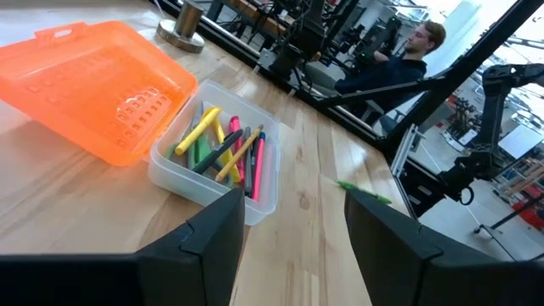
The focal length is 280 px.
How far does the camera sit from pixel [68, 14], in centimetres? 40.7 centimetres
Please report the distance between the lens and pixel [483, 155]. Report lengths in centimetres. 74.5 centimetres
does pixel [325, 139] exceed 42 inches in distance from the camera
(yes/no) No
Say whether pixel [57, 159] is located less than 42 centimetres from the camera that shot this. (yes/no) Yes
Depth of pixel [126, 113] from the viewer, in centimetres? 30.8 centimetres
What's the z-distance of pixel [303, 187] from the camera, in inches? 16.0 inches
